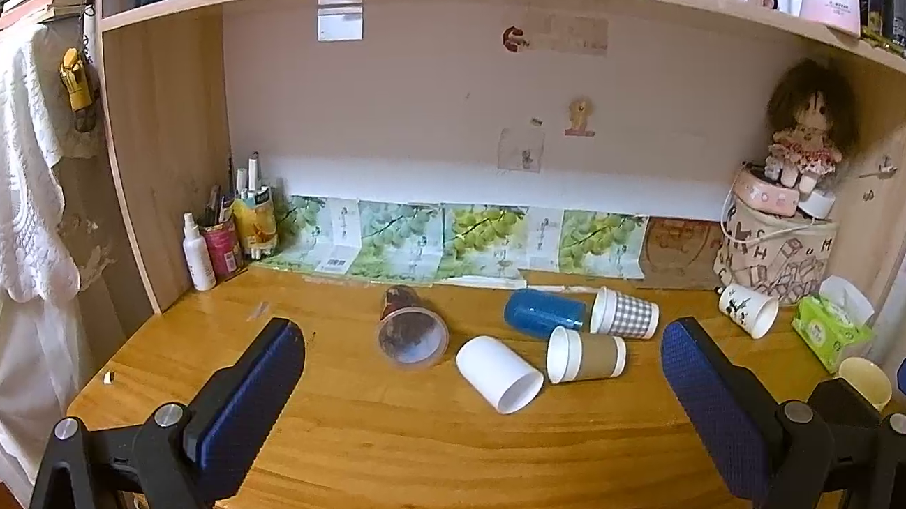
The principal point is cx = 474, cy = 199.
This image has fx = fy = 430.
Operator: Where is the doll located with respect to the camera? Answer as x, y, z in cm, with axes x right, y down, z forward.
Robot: 53.7, -7.5, 54.8
